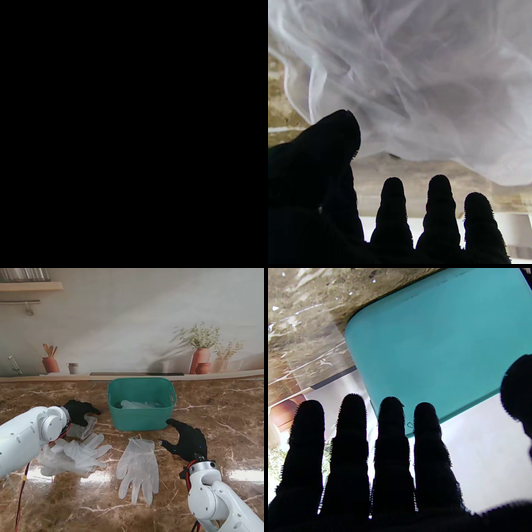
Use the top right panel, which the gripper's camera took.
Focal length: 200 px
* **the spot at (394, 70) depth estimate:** 101 millimetres
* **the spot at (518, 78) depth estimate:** 103 millimetres
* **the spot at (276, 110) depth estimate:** 133 millimetres
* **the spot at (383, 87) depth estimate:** 112 millimetres
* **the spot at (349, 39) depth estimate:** 88 millimetres
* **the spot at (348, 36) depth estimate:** 87 millimetres
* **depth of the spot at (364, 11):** 78 millimetres
